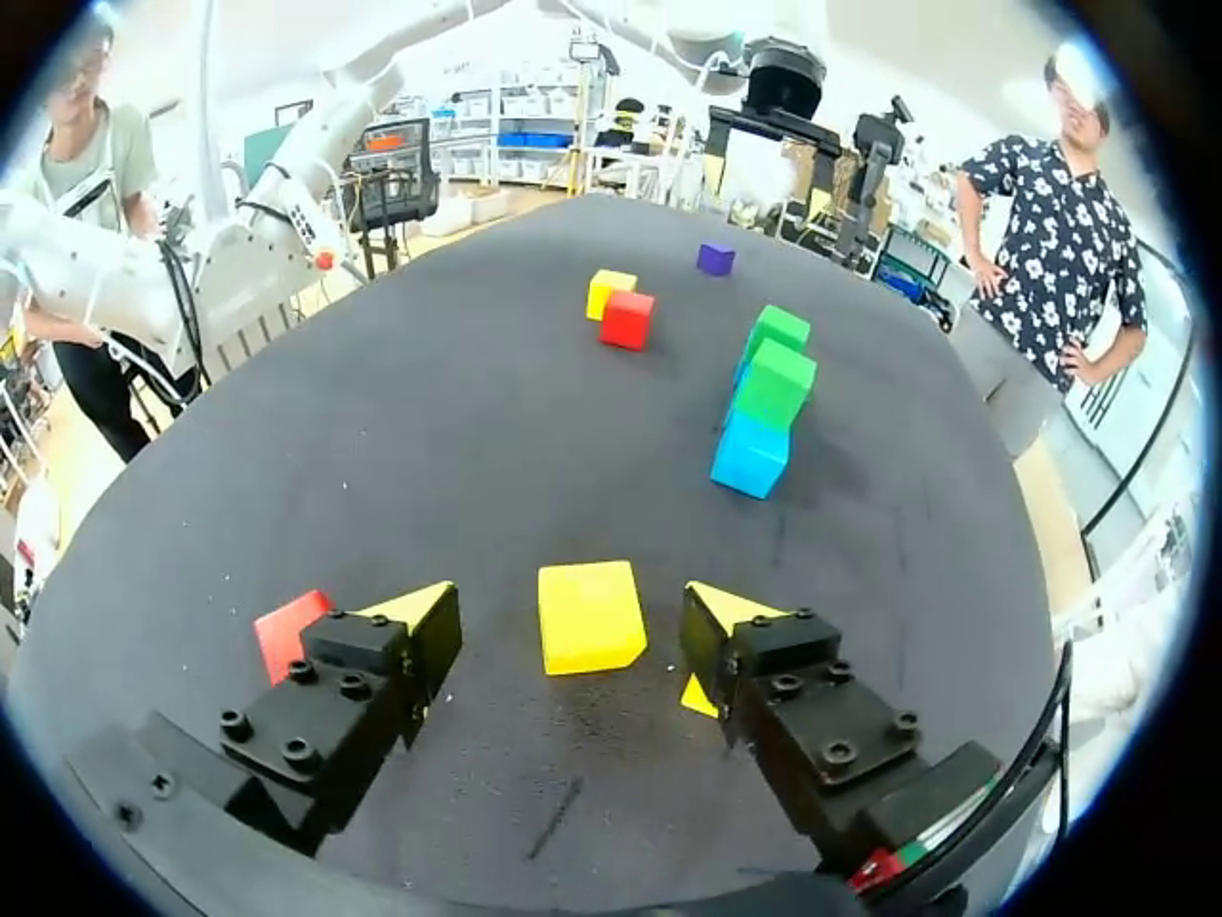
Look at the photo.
What does the small red cube @ <631, 310> measure across? 3.0 cm
The purple cube @ <715, 258> to the small red cube @ <631, 310>, how far? 20.7 cm
What is the distance between the yellow cube @ <592, 625> and the green cube @ <778, 381>, measured point to point? 12.9 cm
Work out how far the purple cube @ <715, 258> is from the camera's viewpoint. 38.7 cm
Say the depth of the yellow cube @ <592, 625>. 11.1 cm
